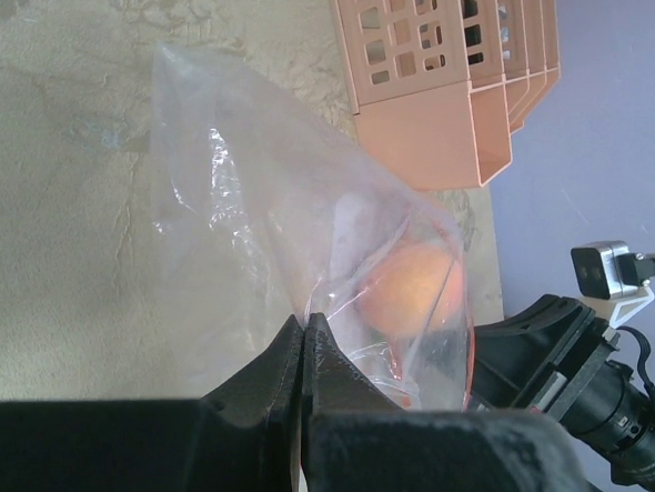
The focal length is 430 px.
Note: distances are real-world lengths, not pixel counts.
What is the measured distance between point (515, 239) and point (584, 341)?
1.163 ft

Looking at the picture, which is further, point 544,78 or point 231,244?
point 544,78

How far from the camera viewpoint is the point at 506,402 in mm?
306

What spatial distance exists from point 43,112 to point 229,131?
0.266ft

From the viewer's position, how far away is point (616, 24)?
0.48 meters

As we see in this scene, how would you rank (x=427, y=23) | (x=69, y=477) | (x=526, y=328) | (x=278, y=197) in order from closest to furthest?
(x=69, y=477)
(x=278, y=197)
(x=427, y=23)
(x=526, y=328)

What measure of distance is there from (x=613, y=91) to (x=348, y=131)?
0.38 metres

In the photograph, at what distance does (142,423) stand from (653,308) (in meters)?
0.69

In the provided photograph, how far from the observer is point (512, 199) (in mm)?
611

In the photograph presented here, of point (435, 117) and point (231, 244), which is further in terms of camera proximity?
point (435, 117)

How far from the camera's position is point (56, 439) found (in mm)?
31

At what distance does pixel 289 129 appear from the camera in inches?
9.90

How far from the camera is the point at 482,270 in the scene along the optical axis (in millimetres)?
558

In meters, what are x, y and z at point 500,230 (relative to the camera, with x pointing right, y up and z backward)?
(0.255, 0.023, -0.635)

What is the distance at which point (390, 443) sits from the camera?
31 mm

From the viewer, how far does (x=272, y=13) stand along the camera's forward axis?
0.847 feet

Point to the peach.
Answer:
[412,292]

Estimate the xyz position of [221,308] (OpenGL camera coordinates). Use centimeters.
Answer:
(-5.2, -3.1, -21.4)
